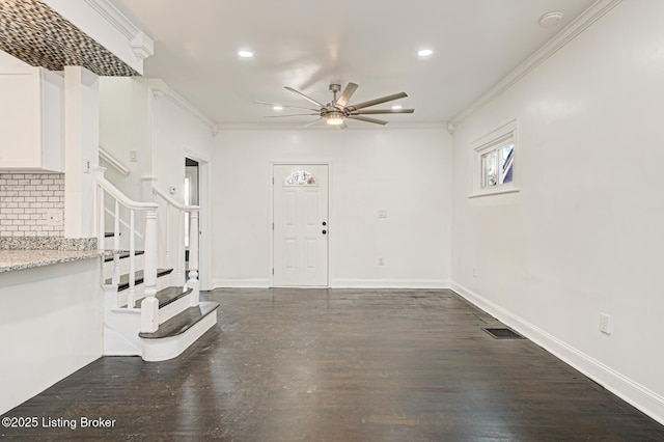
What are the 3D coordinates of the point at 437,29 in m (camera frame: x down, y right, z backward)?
(-1.56, 0.86, -2.75)

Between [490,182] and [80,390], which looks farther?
[490,182]

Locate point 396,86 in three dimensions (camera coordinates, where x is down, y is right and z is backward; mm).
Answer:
(-1578, 761, -3975)

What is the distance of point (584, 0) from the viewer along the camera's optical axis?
2.36 metres

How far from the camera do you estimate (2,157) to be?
7.99 ft

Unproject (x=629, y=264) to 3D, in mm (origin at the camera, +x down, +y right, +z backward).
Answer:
(278, 1916, -2182)

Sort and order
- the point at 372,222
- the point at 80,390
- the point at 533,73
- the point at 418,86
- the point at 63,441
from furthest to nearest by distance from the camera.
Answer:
1. the point at 372,222
2. the point at 418,86
3. the point at 533,73
4. the point at 80,390
5. the point at 63,441

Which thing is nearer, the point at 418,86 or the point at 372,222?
the point at 418,86

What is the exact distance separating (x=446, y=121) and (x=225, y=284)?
4498mm

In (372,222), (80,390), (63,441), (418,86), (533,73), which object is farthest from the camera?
(372,222)

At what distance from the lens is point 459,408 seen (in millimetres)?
2102

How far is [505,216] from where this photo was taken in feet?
12.5

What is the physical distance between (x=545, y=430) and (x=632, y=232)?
4.38 ft

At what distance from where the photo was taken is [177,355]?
284 cm

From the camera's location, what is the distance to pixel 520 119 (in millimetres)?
3516

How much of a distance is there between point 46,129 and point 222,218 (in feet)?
10.4

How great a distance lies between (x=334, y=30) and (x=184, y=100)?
2517 mm

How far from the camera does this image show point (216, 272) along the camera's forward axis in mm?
5598

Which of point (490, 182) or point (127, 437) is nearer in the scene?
point (127, 437)

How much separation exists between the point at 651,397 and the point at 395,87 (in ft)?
11.5

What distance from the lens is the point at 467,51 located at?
312cm

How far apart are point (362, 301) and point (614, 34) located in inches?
147

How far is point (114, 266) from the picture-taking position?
285 cm
